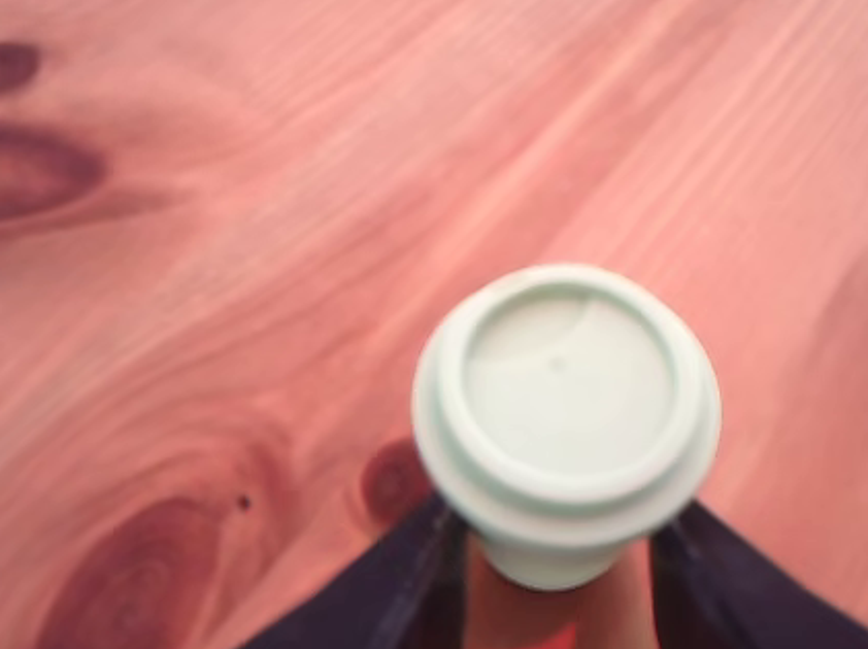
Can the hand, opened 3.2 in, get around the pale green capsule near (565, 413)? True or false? True.
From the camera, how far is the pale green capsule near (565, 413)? 10.8 cm from the camera.
